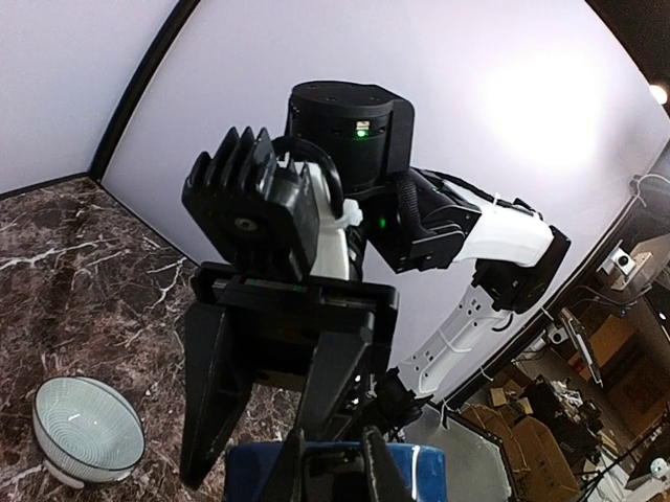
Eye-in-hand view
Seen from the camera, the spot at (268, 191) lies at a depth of 100 millimeters.
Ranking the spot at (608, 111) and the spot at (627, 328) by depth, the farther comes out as the spot at (627, 328).
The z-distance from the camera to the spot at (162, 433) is 361 millimeters.
